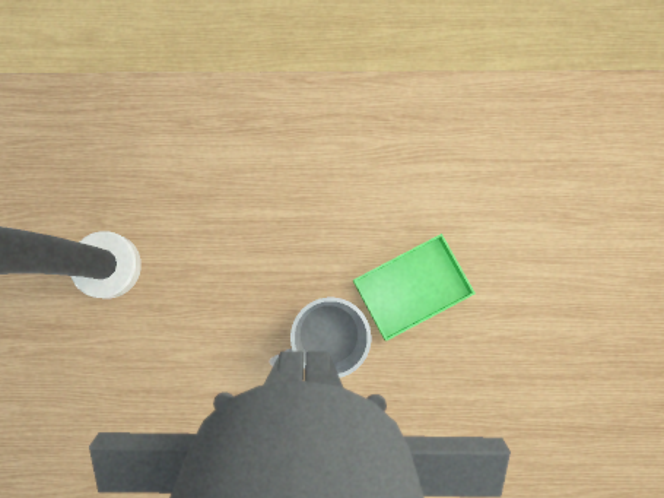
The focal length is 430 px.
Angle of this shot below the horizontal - 80 degrees
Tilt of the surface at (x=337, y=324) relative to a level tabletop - 0 degrees
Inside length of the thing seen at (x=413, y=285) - 127 millimetres
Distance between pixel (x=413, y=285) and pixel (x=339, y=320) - 111 millimetres
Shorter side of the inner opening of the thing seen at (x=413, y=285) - 85 millimetres
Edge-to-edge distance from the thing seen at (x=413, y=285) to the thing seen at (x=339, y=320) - 19 millimetres
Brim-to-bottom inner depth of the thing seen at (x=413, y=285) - 14 millimetres
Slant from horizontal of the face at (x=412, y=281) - 0 degrees
